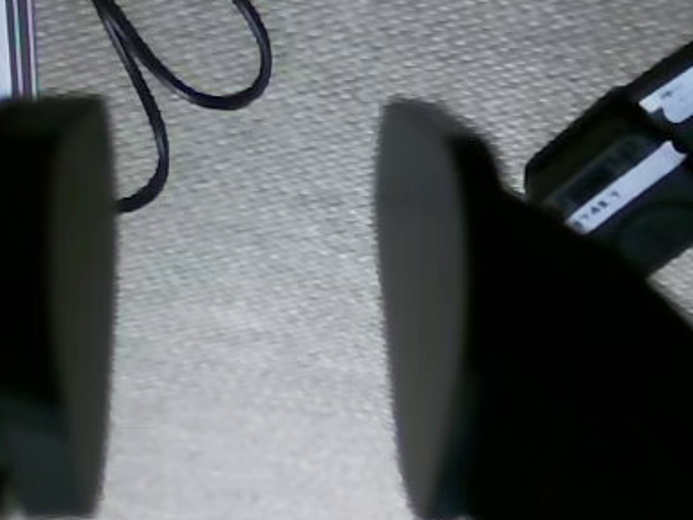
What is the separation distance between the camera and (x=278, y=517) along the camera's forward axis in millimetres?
920

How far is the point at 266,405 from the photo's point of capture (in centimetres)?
83.2

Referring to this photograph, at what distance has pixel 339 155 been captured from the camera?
685 millimetres

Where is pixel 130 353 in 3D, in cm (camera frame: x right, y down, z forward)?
(-18.0, 7.7, 79.7)

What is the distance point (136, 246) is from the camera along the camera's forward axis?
0.734 metres

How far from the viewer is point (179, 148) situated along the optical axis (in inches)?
26.83

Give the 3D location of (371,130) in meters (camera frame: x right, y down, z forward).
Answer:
(0.015, -0.089, 0.673)

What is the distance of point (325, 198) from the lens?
2.316ft

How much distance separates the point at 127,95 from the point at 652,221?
0.362 metres

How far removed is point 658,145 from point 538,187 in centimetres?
8.0

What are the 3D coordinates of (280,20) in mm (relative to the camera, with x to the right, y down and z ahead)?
(-44, -154, 625)

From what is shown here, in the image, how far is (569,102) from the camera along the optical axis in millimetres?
659

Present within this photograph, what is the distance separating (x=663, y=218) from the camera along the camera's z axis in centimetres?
67.0

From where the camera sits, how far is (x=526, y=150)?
683 millimetres
